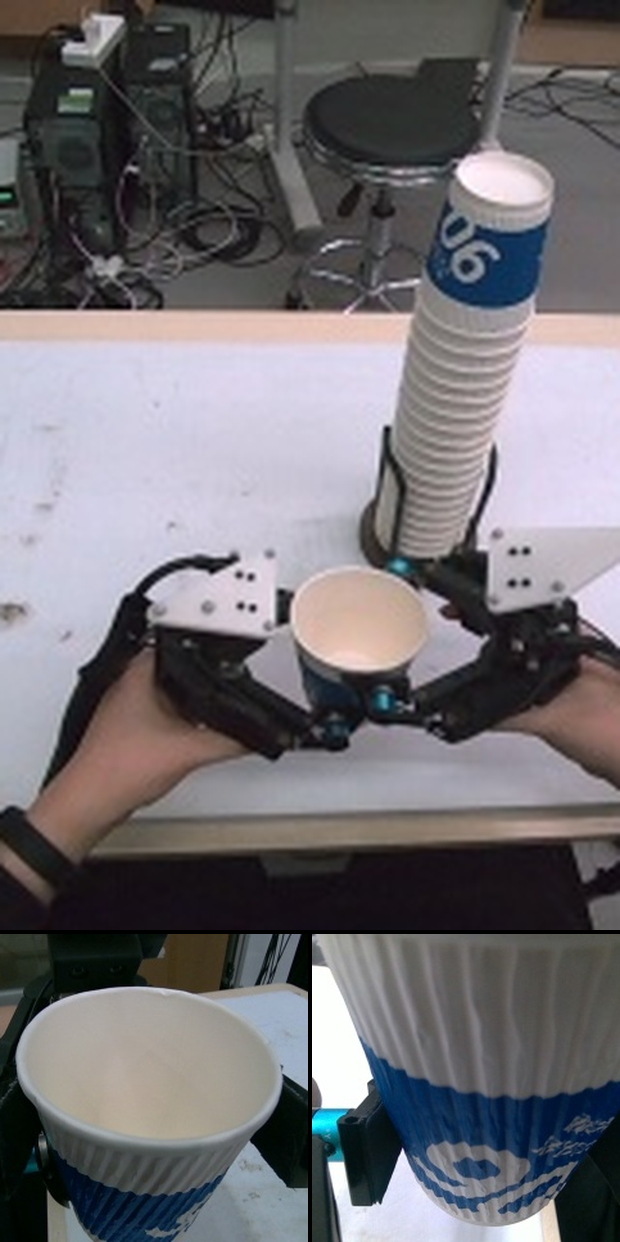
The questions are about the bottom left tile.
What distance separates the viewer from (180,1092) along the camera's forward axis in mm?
105

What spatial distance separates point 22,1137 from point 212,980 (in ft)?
7.044

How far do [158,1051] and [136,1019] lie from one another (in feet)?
0.046

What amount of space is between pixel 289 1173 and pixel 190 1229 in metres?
0.167

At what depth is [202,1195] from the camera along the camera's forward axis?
0.256 feet

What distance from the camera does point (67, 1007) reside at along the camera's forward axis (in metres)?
0.087

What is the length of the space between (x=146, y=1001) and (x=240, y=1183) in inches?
8.52

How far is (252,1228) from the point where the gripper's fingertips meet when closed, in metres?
0.179

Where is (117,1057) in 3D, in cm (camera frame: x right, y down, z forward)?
(-1.4, -1.1, 10.2)

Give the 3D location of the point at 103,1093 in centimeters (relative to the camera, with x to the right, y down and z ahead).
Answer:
(-1.9, 0.2, 10.1)

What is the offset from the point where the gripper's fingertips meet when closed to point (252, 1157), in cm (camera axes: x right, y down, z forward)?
(10.1, 6.2, 17.4)

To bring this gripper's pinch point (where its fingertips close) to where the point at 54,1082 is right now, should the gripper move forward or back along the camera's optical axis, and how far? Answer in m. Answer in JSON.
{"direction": "back", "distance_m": 0.028}

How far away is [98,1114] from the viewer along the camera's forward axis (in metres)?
0.102

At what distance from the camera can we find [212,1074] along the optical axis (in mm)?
99

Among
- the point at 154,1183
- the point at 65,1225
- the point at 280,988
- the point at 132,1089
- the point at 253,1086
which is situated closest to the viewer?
the point at 154,1183

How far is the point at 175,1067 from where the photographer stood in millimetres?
104

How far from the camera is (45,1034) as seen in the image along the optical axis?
8.1 centimetres

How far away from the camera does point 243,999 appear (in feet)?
1.982

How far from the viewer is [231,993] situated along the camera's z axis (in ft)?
2.092

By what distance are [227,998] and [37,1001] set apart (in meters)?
0.539

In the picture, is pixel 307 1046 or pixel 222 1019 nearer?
pixel 222 1019

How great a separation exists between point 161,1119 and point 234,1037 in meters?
0.040

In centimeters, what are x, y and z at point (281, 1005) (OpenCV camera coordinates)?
(24.8, -16.3, 58.3)

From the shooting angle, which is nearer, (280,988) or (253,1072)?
(253,1072)

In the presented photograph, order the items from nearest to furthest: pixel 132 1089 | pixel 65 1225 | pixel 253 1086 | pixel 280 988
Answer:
pixel 253 1086 → pixel 132 1089 → pixel 65 1225 → pixel 280 988

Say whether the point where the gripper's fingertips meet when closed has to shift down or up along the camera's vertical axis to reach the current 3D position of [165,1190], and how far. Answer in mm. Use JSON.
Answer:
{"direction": "down", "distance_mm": 18}

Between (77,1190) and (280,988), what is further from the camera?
(280,988)
